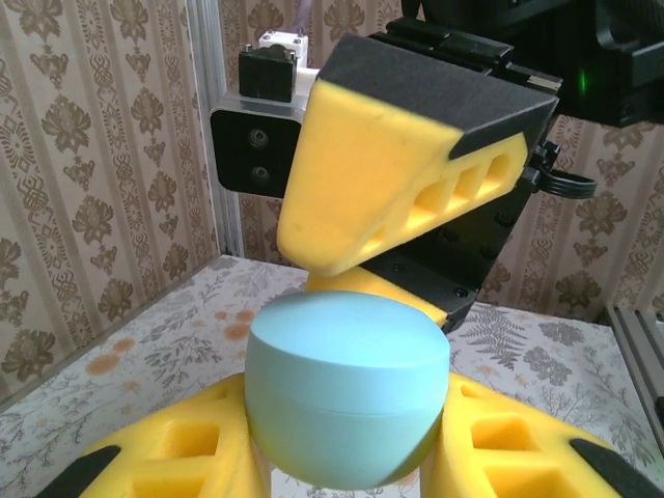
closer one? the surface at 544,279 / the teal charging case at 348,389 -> The teal charging case at 348,389.
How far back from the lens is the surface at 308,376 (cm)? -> 6.2 cm.
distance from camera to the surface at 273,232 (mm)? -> 858 mm.
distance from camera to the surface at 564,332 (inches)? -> 23.6 in.
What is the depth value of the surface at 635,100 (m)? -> 0.172 m.
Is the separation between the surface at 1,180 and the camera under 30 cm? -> No.
